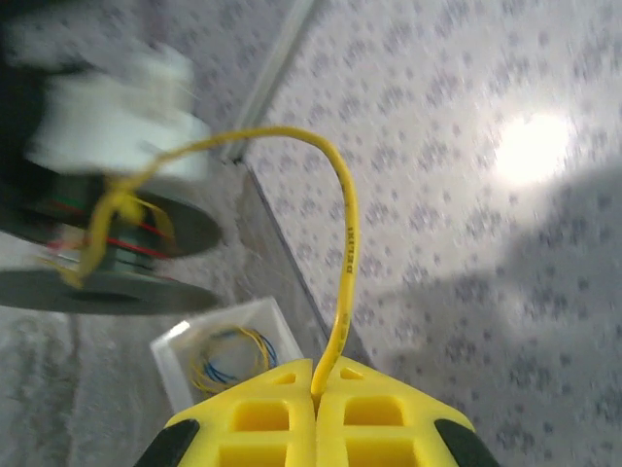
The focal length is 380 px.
3D distance between point [266, 194] and point [256, 283]: 23 cm
camera range to point [420, 176]: 54 cm
lens-to-point [256, 283] distance: 70 cm
distance between point [18, 422] and point [420, 176]: 58 cm
sensor-to-point [108, 55] distance: 61 cm
